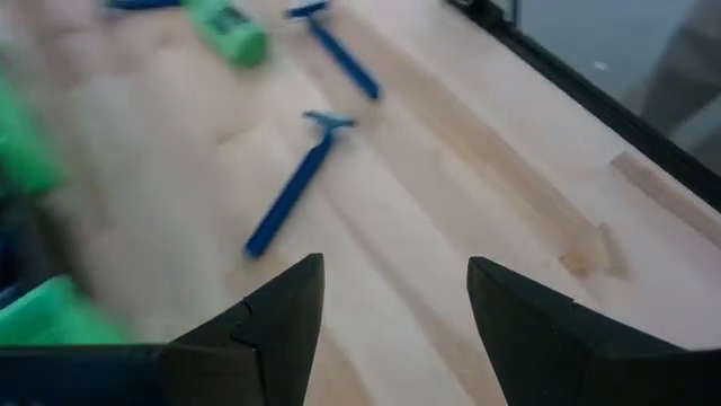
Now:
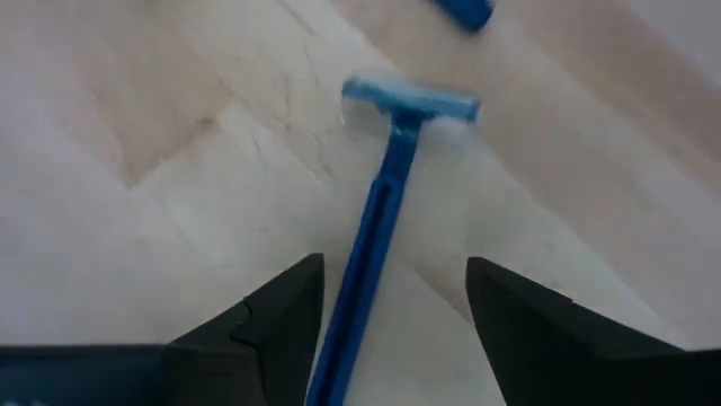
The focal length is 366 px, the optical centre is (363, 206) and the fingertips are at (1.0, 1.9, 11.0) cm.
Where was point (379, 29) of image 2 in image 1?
[326, 90]
